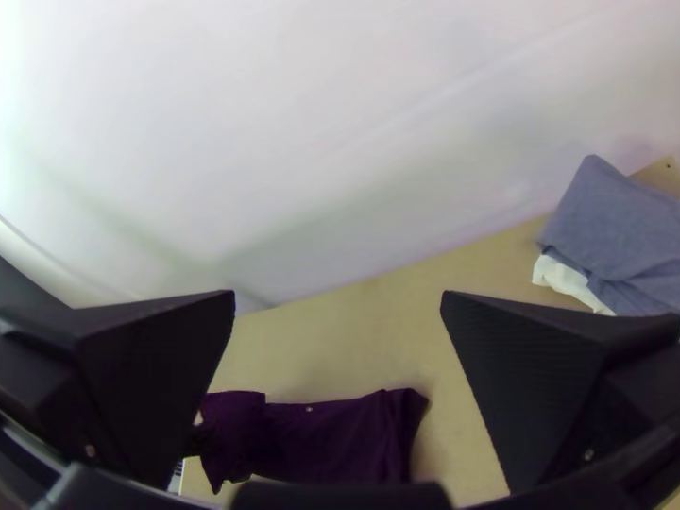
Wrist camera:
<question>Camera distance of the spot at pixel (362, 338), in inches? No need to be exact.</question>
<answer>around 23 in</answer>
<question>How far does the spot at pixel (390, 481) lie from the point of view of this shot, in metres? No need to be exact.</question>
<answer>around 0.36 m</answer>
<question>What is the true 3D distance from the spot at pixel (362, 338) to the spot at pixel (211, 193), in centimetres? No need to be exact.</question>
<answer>around 40 cm</answer>
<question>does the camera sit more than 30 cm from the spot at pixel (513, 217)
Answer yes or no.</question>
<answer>yes</answer>
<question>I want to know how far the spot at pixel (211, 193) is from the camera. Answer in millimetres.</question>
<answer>around 589 mm</answer>
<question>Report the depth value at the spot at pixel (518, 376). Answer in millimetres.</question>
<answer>around 65 mm</answer>
